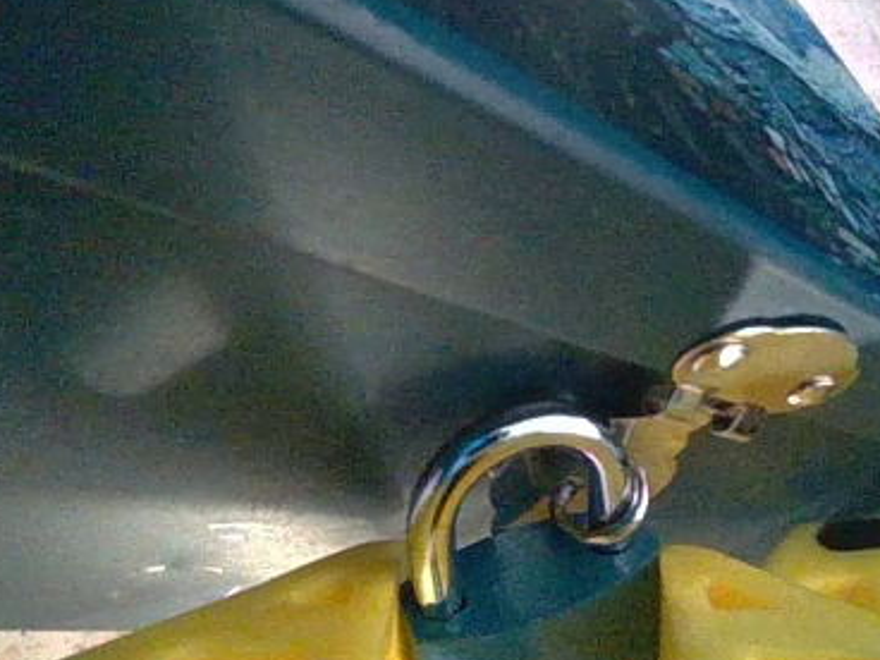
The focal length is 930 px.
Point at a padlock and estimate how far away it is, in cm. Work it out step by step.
Pixel: (532, 620)
Opposite edges: (410, 626), (657, 583)
Apparent span = √((657 - 410)² + (626 - 583)²) = 251 px
Physical span ≈ 2.2 cm
Distance from the camera = focal length · physical span / apparent span = 930 · 2.2 / 251 = 8.2 cm
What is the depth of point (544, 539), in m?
0.086
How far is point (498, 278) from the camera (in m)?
0.061
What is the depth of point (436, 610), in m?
0.079
